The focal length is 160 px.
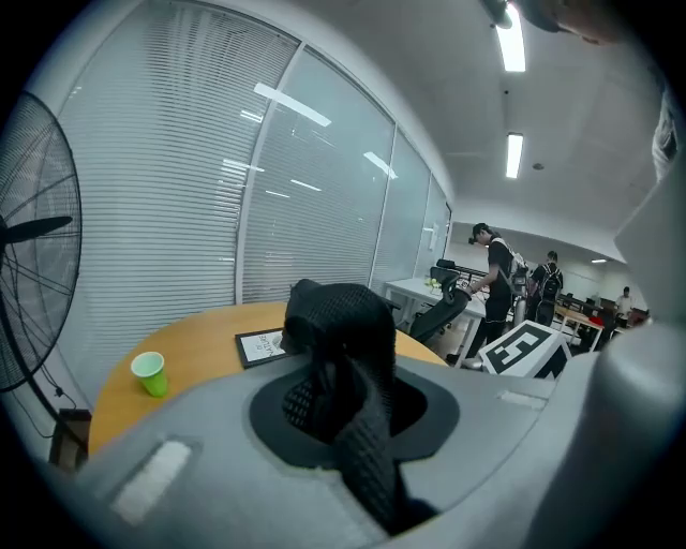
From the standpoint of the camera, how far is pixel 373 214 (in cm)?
131.9

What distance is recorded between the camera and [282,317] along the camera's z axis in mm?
644

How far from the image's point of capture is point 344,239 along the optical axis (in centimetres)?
115.5

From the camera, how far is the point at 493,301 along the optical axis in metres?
1.251

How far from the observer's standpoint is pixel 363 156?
1.075m

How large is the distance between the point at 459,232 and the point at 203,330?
479.3 centimetres

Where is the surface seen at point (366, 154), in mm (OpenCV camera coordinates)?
(164, -909, 1088)

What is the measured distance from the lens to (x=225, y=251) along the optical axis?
2.113 ft

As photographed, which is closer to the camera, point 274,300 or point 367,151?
point 274,300

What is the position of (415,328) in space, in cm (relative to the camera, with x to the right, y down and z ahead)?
(50.3, 40.4, 106.7)

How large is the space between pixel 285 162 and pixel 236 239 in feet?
1.536

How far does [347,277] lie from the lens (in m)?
1.280

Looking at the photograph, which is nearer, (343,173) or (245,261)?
(245,261)

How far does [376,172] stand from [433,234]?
6.360 feet

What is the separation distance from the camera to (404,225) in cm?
175.4

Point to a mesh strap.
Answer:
[344, 365]

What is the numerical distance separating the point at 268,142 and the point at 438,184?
279.4cm

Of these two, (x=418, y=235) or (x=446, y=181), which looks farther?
(x=446, y=181)
